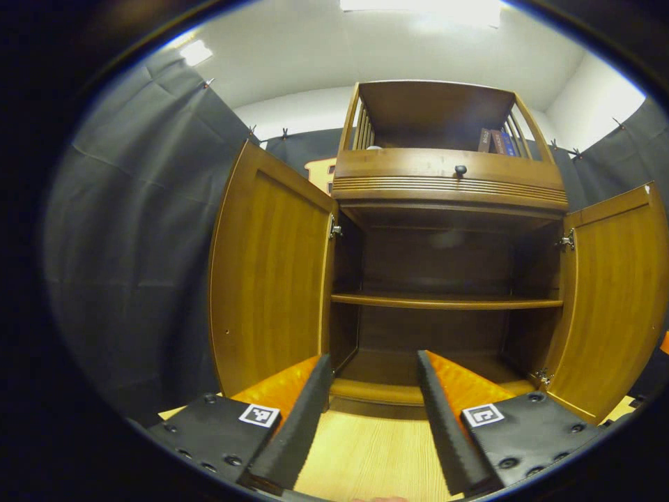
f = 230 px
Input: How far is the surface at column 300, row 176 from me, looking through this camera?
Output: 14 inches
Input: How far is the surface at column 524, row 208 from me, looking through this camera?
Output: 14 inches
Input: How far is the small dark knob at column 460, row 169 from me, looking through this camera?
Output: 15 inches
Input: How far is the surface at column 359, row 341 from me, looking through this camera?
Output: 31 inches
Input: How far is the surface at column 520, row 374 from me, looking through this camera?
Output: 15 inches
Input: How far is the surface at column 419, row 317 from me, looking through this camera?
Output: 29 inches
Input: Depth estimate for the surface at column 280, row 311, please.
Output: 13 inches
